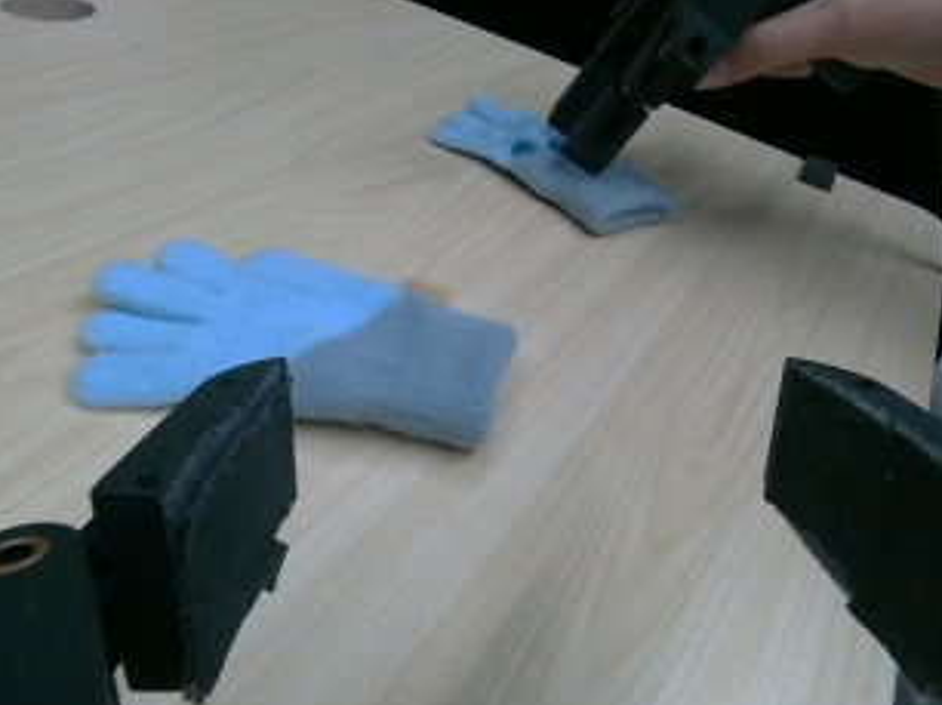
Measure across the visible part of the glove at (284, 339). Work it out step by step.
True size ≈ 13.3 cm
Edges: (91, 318), (507, 364)
Apparent size = sqrt((507 - 91)^2 + (364 - 318)^2) = 419 px
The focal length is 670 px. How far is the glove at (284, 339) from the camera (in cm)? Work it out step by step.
Distance from the camera = focal length * true size / apparent size = 670 * 13.3 / 419 = 21.3 cm
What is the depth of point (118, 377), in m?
0.195
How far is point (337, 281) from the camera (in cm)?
24.1
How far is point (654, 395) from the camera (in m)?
0.241
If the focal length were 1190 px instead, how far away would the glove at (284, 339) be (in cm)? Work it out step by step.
Distance from the camera = focal length * true size / apparent size = 1190 * 13.3 / 419 = 37.8 cm
